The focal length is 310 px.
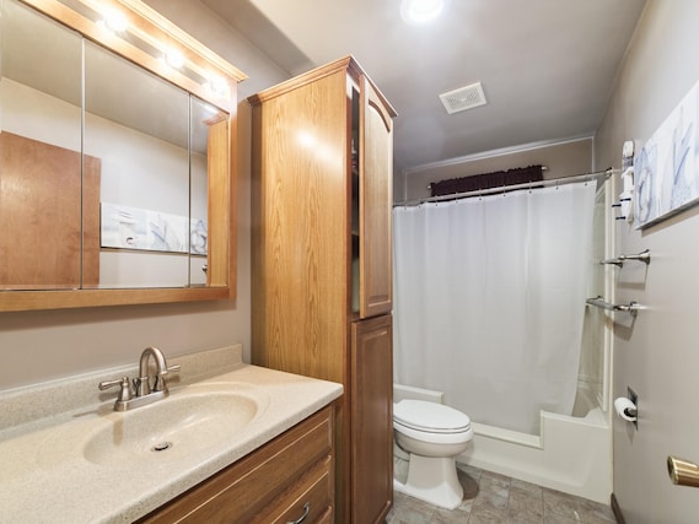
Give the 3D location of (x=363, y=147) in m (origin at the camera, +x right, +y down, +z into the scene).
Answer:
(0.05, -0.47, 1.29)

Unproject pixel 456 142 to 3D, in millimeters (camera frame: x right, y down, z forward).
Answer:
(900, -1013, 2688)

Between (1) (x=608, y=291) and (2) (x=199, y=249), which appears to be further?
(1) (x=608, y=291)

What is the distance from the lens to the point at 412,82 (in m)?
1.84

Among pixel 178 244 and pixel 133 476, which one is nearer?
pixel 133 476

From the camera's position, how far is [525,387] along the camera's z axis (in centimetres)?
222

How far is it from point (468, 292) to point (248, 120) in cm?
189

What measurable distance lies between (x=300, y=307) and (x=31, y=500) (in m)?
0.91

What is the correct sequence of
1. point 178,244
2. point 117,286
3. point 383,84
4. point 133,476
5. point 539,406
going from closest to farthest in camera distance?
point 133,476
point 117,286
point 178,244
point 383,84
point 539,406

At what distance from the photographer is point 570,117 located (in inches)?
89.6

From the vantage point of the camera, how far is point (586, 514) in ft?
5.70

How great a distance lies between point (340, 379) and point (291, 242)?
1.99 ft

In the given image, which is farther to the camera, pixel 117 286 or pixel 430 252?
pixel 430 252

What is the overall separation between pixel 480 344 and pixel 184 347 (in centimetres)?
200

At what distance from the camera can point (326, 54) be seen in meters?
1.60

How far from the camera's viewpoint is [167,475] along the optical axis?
1.98 ft

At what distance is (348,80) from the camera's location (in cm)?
128

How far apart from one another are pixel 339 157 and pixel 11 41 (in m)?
0.99

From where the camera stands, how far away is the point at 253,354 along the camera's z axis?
148 centimetres

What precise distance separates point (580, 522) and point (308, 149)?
233 centimetres

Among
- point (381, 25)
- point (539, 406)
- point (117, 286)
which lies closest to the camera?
point (117, 286)

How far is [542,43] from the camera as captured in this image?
1562 millimetres

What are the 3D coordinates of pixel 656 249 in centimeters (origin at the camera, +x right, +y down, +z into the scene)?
(115, -5, 122)
